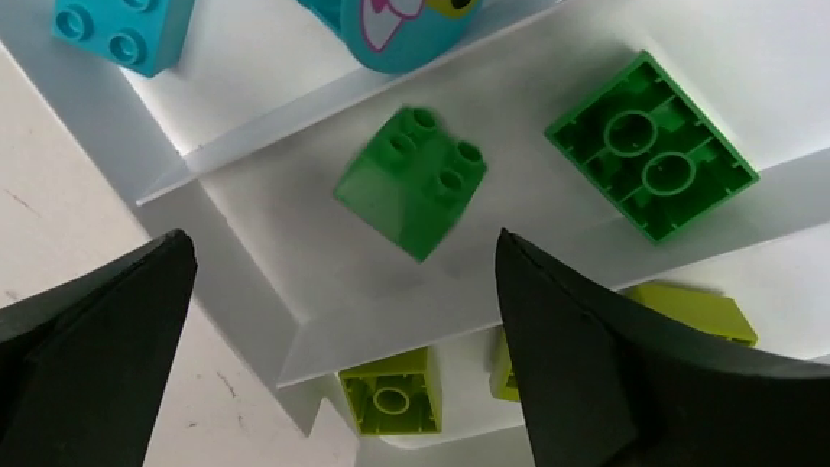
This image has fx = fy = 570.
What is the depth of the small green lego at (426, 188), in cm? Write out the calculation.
Actual span ≈ 3.1 cm
Opposite edges: (369, 143), (460, 216)
Span in pixels = √((460 − 369)² + (216 − 143)²) = 117 px
Depth = focal length × actual span ÷ span in pixels = 570 × 3.1 ÷ 117 = 15.1 cm
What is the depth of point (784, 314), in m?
0.188
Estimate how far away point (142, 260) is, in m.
0.118
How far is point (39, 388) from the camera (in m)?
0.080
